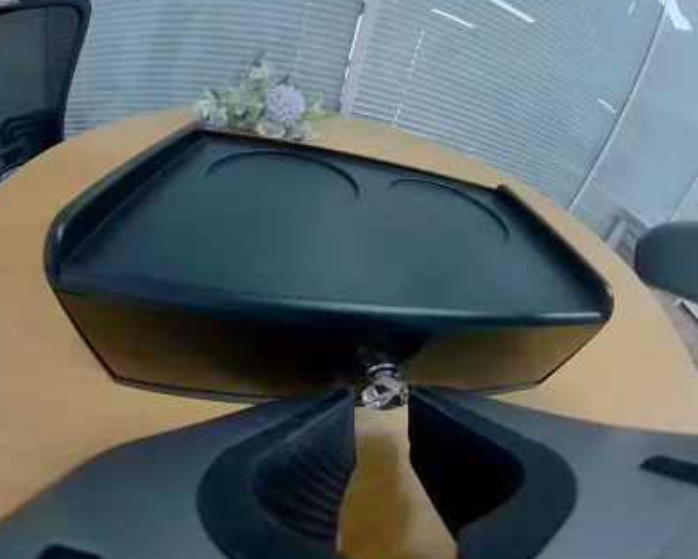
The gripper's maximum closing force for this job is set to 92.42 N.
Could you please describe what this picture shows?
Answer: A gripper reaches towards a clear knob on the front of a dark, box-like object with a tray-like top, which sits on a round wooden table with flowers behind it and window blinds in the background.
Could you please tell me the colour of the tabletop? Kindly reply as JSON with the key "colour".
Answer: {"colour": "light brown"}
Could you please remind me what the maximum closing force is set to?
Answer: 92.42 N
distance from camera to the point at (593, 190), in centimetres?
Answer: 90
Give the depth of the point at (355, 239) relative to the camera. Answer in centimetres.
Answer: 11
Estimate the camera's range to the small metal knob seen at (380, 387). Answer in centimetres.
Answer: 11
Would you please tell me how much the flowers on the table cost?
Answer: Sorry, the photo can't show that.
